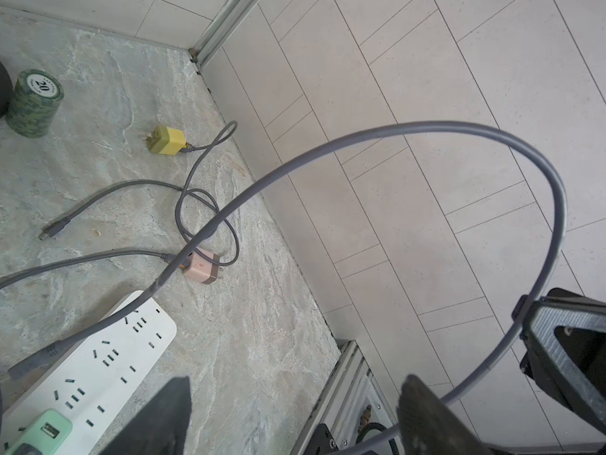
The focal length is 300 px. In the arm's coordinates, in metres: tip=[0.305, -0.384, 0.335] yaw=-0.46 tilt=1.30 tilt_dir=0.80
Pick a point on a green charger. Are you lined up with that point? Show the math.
Green charger: at (43, 434)
Where the gripper would land, going straight down: (36, 446)
Offset right in the picture ~ 0.002 m
Offset up in the picture ~ 0.008 m
Picture right, in the arm's axes = (cos(yaw), sin(yaw)) = (cos(-0.46), sin(-0.46)) = (0.896, -0.444)
Picture up, in the arm's axes = (-sin(yaw), cos(yaw)) = (0.444, 0.896)
Move = offset right * picture right + offset up * picture up = 0.002 * (0.896, -0.444) + 0.008 * (0.444, 0.896) = (0.005, 0.006) m
Target = tip + move = (0.305, -0.384) + (0.005, 0.006) = (0.310, -0.378) m
Distance to move = sqrt(0.005**2 + 0.006**2) = 0.008 m
Lined up (within 0.02 m)? 0.008 < 0.02, so yes
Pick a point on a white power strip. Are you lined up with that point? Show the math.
White power strip: at (88, 384)
Where the gripper would land, going straight down: (36, 446)
Offset right in the picture ~ 0.023 m
Offset up in the picture ~ 0.047 m
Picture right, in the arm's axes = (cos(yaw), sin(yaw)) = (cos(-0.46), sin(-0.46)) = (0.896, -0.444)
Picture up, in the arm's axes = (-sin(yaw), cos(yaw)) = (0.444, 0.896)
Move = offset right * picture right + offset up * picture up = 0.023 * (0.896, -0.444) + 0.047 * (0.444, 0.896) = (0.041, 0.032) m
Target = tip + move = (0.305, -0.384) + (0.041, 0.032) = (0.346, -0.352) m
Distance to move = sqrt(0.041**2 + 0.032**2) = 0.052 m
Lined up (within 0.02 m)? 0.052 >= 0.02, so no
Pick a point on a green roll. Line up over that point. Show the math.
Green roll: at (38, 94)
Where the gripper would land, going straight down: (36, 446)
Offset right in the picture ~ -0.137 m
Offset up in the picture ~ 0.274 m
Picture right, in the arm's axes = (cos(yaw), sin(yaw)) = (cos(-0.46), sin(-0.46)) = (0.896, -0.444)
Picture up, in the arm's axes = (-sin(yaw), cos(yaw)) = (0.444, 0.896)
Move = offset right * picture right + offset up * picture up = -0.137 * (0.896, -0.444) + 0.274 * (0.444, 0.896) = (-0.001, 0.306) m
Target = tip + move = (0.305, -0.384) + (-0.001, 0.306) = (0.304, -0.078) m
Distance to move = sqrt((-0.001)**2 + 0.306**2) = 0.306 m
Lined up to begin with (within 0.02 m)? 0.306 >= 0.02, so no
